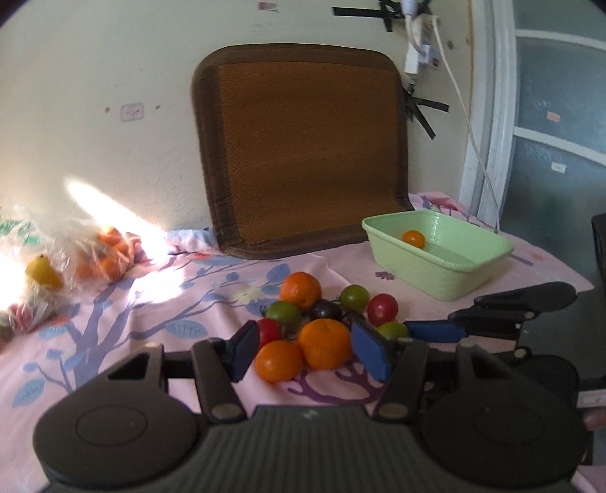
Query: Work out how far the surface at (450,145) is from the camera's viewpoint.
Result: From the lens, the surface at (450,145) is about 60.7 cm away.
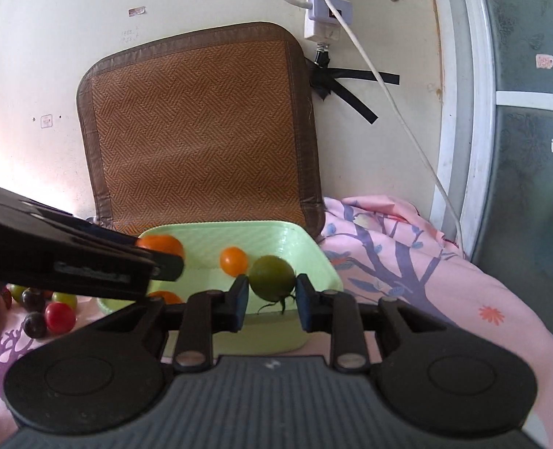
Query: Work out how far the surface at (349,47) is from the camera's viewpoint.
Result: From the lens, the surface at (349,47) is about 37.4 cm away.
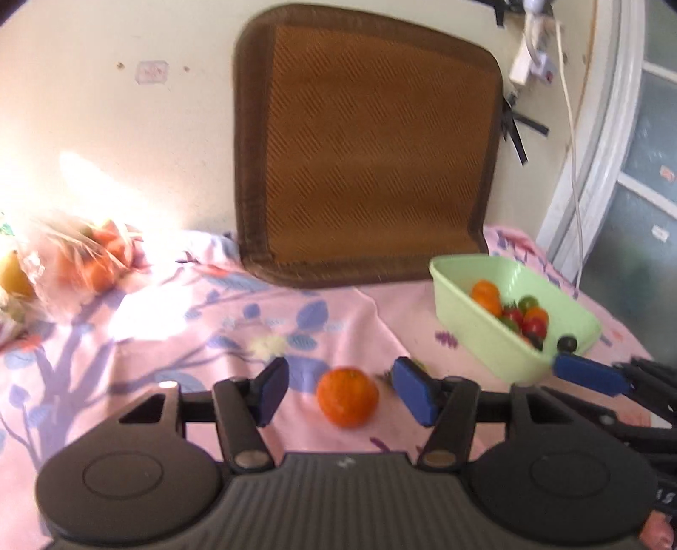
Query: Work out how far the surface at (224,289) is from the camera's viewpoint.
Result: From the lens, the surface at (224,289) is about 30.5 cm away.
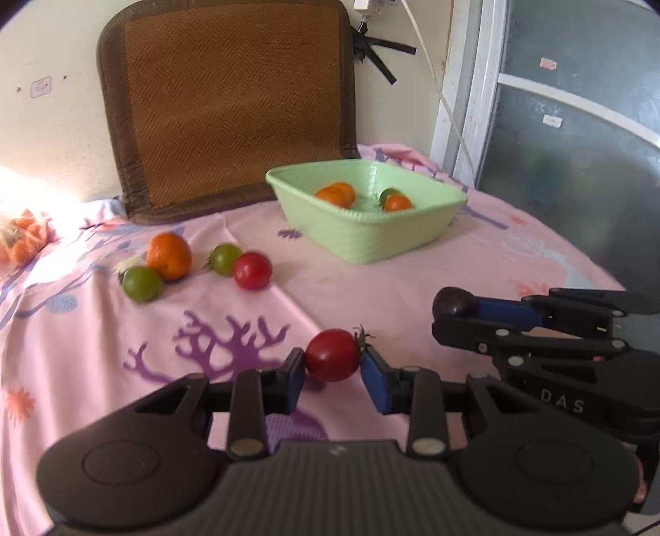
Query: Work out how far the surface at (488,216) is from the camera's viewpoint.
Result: From the lens, the surface at (488,216) is about 41.7 cm away.
